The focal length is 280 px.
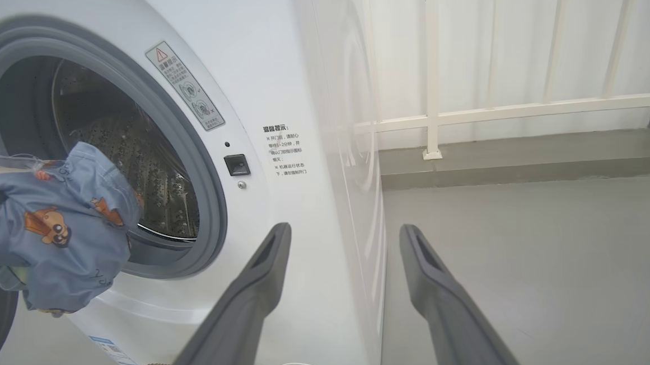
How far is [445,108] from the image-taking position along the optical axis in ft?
3.288

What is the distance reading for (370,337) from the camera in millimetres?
383

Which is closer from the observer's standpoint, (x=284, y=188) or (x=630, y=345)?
(x=284, y=188)

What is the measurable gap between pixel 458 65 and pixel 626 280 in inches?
29.73

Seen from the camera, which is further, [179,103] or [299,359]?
[299,359]

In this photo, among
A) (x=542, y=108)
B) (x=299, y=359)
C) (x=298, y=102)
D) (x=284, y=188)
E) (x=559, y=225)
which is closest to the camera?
(x=298, y=102)

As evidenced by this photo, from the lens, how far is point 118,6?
21.9cm

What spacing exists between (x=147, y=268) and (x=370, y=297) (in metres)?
0.330

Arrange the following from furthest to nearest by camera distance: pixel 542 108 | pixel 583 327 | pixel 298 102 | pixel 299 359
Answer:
pixel 542 108 → pixel 583 327 → pixel 299 359 → pixel 298 102

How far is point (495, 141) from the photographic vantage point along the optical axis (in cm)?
108.7

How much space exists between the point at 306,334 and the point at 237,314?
13.47 inches

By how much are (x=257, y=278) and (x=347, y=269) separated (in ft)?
0.752

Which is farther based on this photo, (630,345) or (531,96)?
(531,96)

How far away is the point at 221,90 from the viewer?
8.62 inches

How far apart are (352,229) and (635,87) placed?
1.180 metres

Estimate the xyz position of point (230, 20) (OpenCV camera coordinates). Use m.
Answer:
(-0.066, -0.113, 0.193)

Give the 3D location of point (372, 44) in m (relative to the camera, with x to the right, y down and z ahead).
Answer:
(0.153, -0.449, 0.890)

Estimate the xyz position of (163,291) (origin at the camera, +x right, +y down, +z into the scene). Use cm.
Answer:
(-24.8, 16.8, 42.0)

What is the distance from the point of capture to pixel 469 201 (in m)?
0.910

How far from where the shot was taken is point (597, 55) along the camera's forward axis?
2.642 ft

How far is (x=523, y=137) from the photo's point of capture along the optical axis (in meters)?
1.060

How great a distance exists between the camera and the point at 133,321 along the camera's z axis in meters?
0.450

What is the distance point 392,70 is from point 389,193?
0.445m
